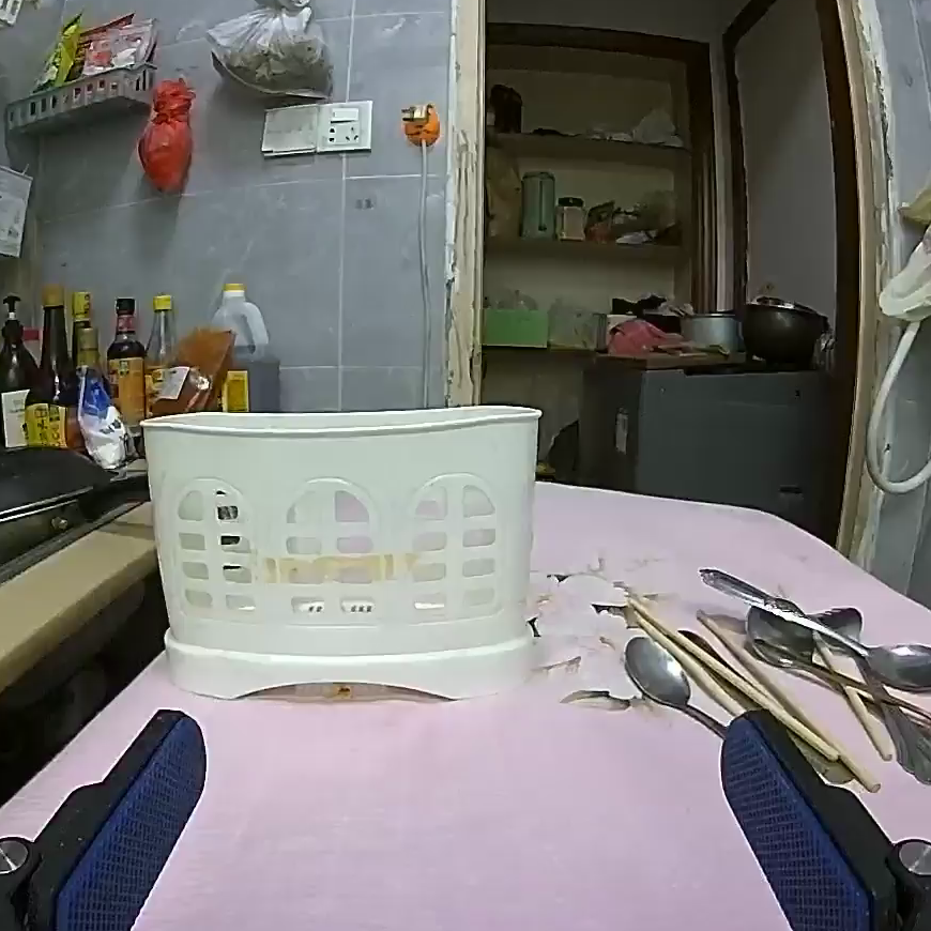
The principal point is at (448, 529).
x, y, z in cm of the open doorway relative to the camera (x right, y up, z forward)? (65.6, 101.0, 203.2)
